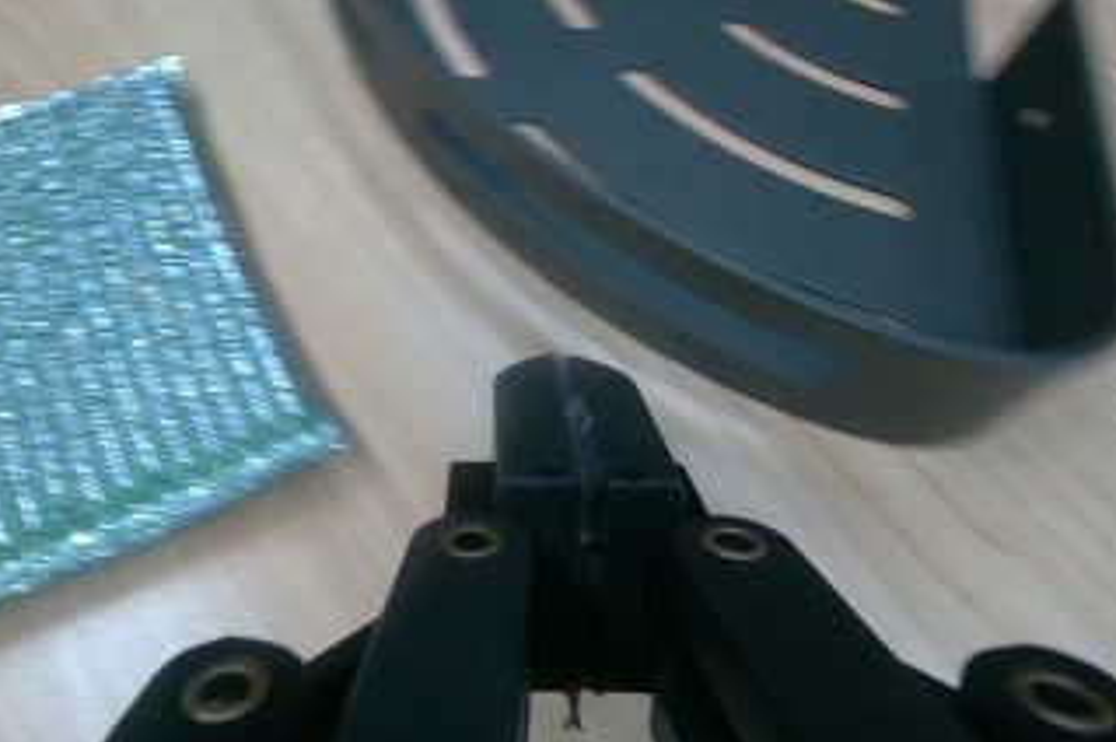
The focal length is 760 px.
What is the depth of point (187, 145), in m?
0.206
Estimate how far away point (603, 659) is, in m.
0.081
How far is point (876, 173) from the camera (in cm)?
21.0
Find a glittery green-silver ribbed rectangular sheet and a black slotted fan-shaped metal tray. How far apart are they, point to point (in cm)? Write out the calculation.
Glittery green-silver ribbed rectangular sheet: pixel (82, 400), depth ~ 17.1 cm
Black slotted fan-shaped metal tray: pixel (722, 134), depth ~ 21.4 cm
Gap in the image plane ~ 17.5 cm
Depth gap = 21.4 - 17.1 = 4.3 cm
Total distance = sqrt(gap in the image plane**2 + depth gap**2) = sqrt(17.5**2 + 4.3**2) = 18.0 cm
